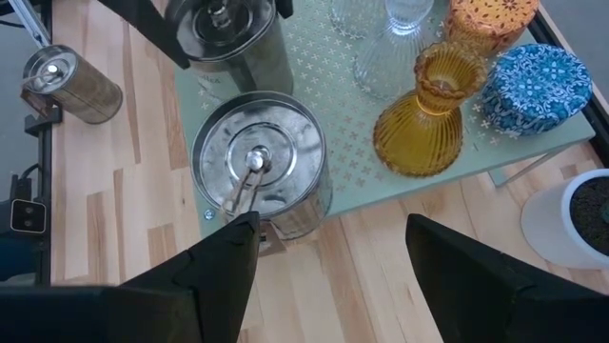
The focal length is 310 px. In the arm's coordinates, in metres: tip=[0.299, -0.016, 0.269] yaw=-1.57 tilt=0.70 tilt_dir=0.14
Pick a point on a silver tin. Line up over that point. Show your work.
Silver tin: at (72, 82)
Going straight down, the gripper lands at: (340, 263)
Offset right in the image ≈ -0.335 m
Offset up in the image ≈ 0.221 m
Image right, in the arm's axes = (cos(yaw), sin(yaw)) = (cos(-1.57), sin(-1.57)) = (0.001, -1.000)
Image up, in the arm's axes = (-sin(yaw), cos(yaw)) = (1.000, 0.001)
Move = offset right · image right + offset up · image up = -0.335 · (0.001, -1.000) + 0.221 · (1.000, 0.001) = (0.221, 0.335) m
Goal = tip + move = (0.299, -0.016) + (0.221, 0.335) = (0.520, 0.319) m
Distance to move = √(0.221² + 0.335²) = 0.401 m
Lined up to begin with (within 0.02 m)? 0.401 ≥ 0.02, so no
